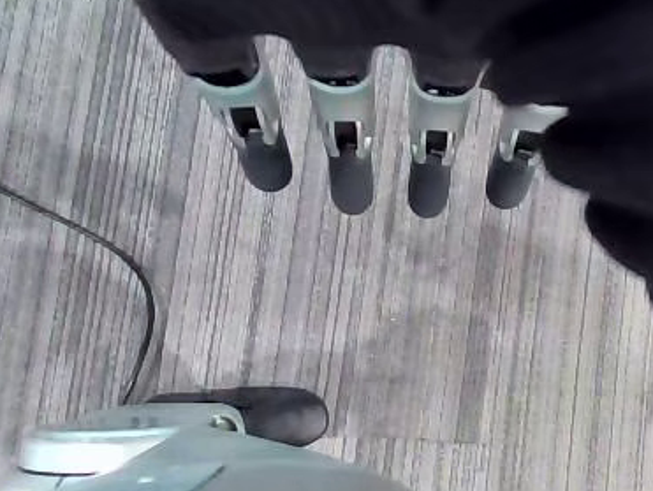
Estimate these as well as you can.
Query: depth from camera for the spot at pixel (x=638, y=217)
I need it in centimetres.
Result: 6.0
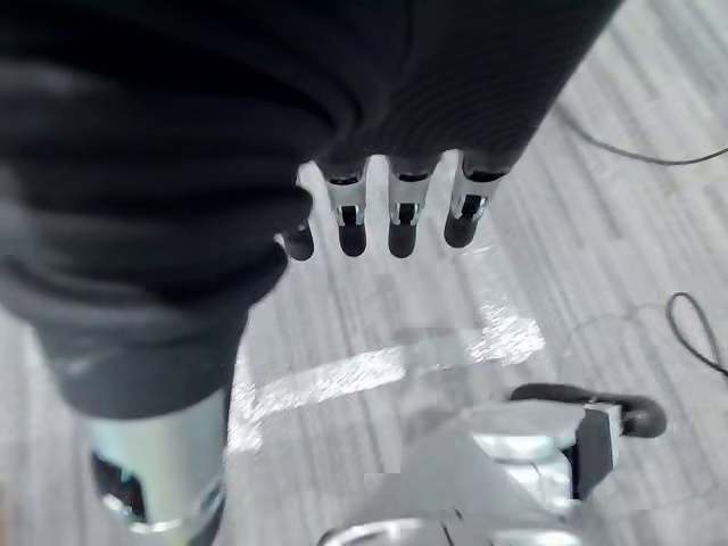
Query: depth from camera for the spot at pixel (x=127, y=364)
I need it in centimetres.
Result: 6.1
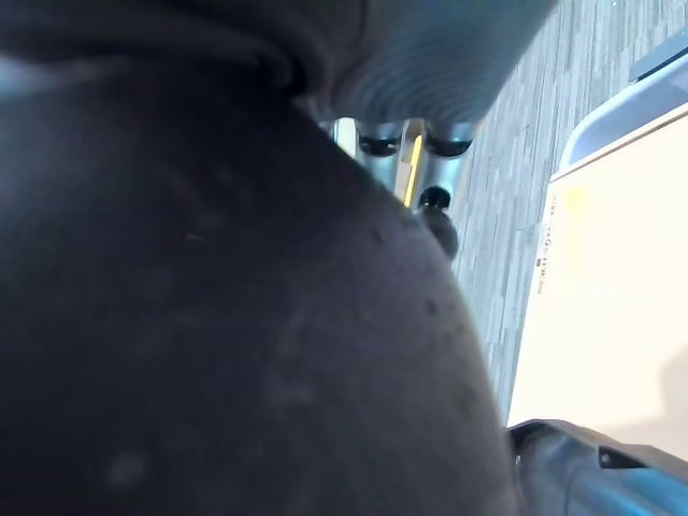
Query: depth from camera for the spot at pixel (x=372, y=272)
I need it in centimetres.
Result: 6.0
